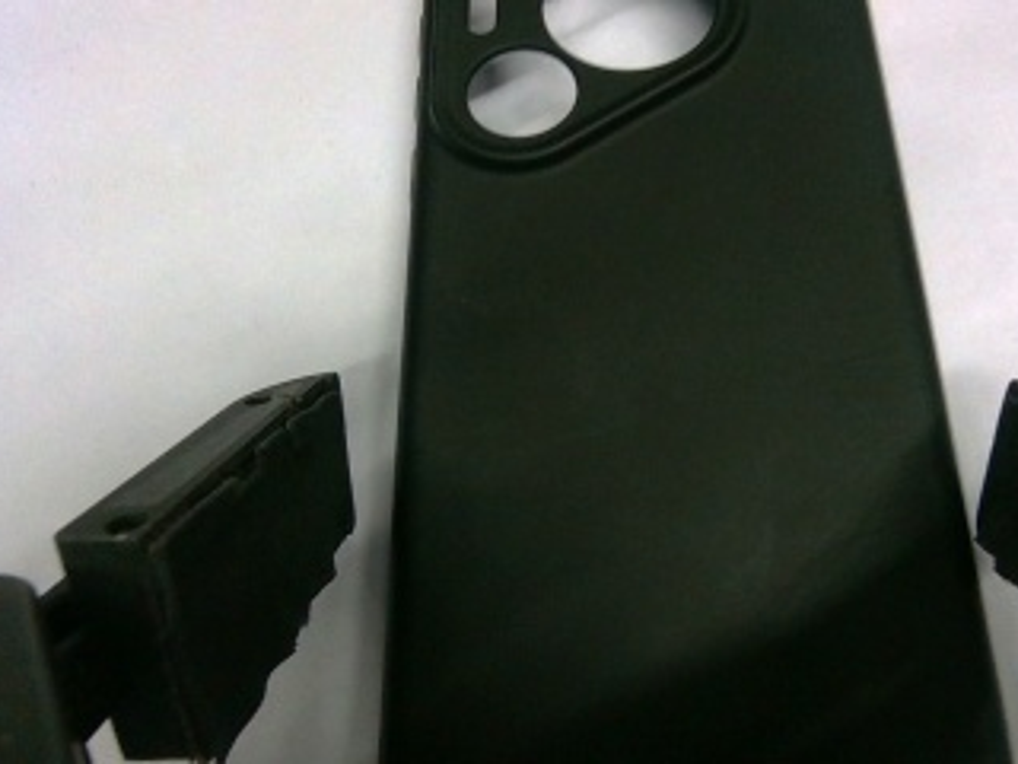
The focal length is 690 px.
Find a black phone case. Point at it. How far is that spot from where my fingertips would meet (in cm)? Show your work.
Where the fingertips would meet: pixel (659, 428), depth ≈ 11.4 cm
Black phone case: pixel (682, 571), depth ≈ 8.6 cm
Ahead = object depth - fingertip depth = 8.6 - 11.4 = -2.8 cm
Right of the fingertips ≈ 0.0 cm
Down from the fingertips ≈ 1.6 cm
Straight-line distance = √(ahead² + right² + down²) = √((-2.8)² + 0.0² + 1.6²) = 3.2 cm
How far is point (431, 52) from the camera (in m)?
0.118
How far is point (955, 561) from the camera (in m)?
0.085
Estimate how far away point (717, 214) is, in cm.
9.8
